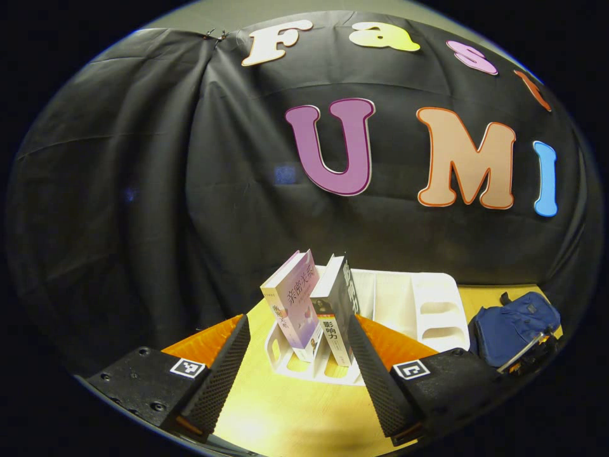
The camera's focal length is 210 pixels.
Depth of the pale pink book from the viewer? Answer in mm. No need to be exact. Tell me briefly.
Around 326 millimetres.
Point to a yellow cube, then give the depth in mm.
I can't spot any yellow cube.
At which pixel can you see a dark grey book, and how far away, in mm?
(338, 310), 297 millimetres
